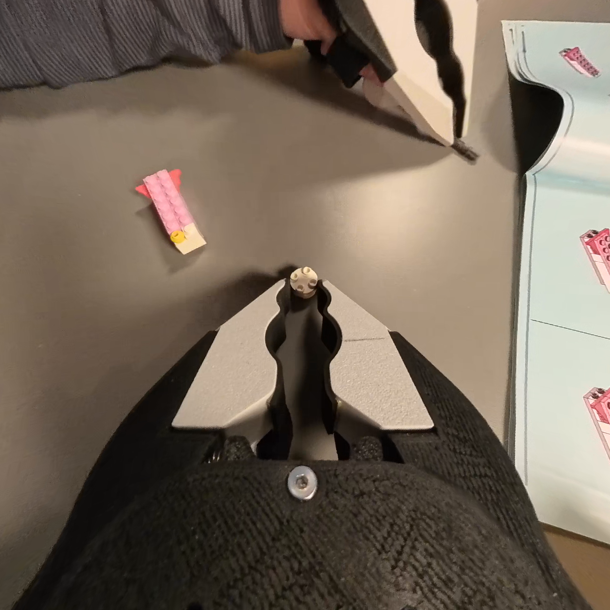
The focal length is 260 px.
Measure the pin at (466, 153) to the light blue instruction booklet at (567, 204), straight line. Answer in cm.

7.1

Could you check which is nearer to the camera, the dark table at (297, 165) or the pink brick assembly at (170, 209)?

pink brick assembly

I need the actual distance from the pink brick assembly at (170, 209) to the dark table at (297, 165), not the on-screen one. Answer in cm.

9.2

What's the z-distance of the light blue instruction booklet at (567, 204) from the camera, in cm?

16.2

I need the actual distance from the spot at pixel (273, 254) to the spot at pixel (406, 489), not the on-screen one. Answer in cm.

13.8

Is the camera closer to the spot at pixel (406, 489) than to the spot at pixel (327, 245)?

Yes

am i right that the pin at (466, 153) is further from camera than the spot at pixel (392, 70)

Yes

